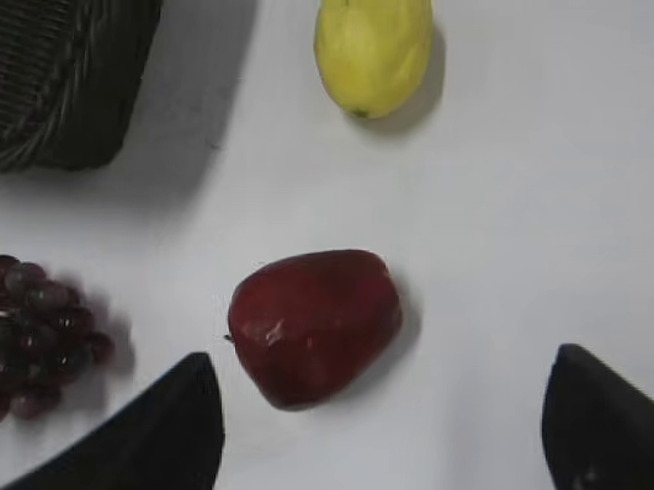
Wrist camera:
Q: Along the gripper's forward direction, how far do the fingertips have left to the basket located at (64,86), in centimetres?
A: 19.0 cm
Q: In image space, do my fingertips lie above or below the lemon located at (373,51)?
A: Below
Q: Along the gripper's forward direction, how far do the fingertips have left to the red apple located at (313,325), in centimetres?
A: 12.7 cm
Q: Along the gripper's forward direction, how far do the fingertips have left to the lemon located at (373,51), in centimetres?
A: 21.0 cm
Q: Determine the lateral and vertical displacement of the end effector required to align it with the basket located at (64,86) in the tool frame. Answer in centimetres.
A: 14.2 cm left, then 3.6 cm up
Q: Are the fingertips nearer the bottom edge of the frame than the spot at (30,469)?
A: No
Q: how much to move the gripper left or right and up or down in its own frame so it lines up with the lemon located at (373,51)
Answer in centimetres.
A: 0.2 cm left, then 5.0 cm up
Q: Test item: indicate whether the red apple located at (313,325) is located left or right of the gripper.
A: Left
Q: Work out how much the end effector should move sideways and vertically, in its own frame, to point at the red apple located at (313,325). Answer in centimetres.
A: 2.9 cm left, then 5.4 cm down
